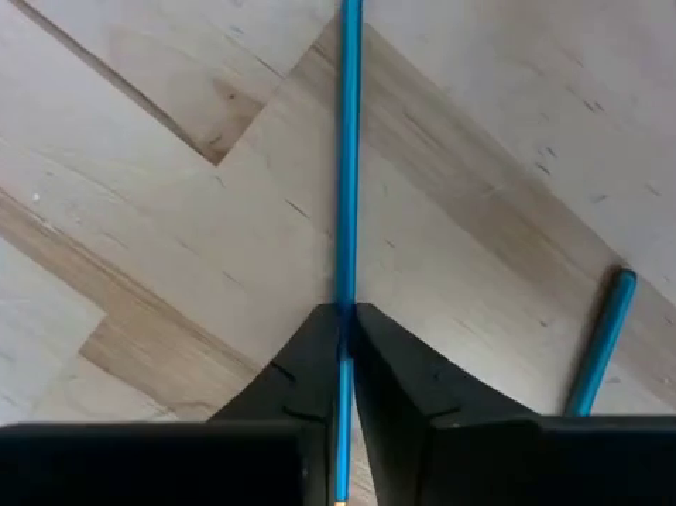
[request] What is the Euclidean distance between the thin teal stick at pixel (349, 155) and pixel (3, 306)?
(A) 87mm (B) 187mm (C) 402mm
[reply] (A)
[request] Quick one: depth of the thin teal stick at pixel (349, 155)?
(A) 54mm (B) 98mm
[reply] (B)
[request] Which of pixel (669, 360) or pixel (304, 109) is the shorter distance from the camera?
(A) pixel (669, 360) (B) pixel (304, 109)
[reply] (B)
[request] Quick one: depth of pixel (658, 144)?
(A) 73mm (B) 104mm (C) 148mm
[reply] (B)
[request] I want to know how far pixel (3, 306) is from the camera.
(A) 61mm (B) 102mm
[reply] (B)
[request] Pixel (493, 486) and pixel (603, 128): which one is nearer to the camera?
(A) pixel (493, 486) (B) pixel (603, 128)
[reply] (A)
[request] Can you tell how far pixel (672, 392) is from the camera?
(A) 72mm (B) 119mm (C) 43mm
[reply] (B)
